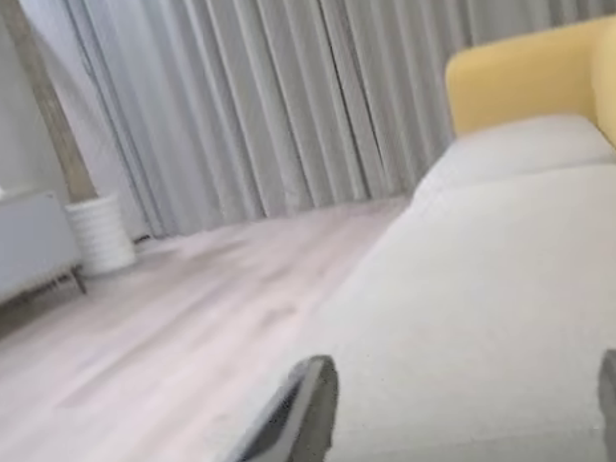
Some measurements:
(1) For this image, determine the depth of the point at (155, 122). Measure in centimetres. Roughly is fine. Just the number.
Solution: 399
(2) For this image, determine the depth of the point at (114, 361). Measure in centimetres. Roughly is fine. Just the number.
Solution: 211
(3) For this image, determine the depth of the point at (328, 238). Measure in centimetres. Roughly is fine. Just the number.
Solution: 298
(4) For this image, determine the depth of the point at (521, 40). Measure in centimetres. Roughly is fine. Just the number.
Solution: 268
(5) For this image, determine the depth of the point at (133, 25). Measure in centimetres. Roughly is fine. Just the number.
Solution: 389
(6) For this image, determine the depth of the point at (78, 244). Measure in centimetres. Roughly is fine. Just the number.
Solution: 315
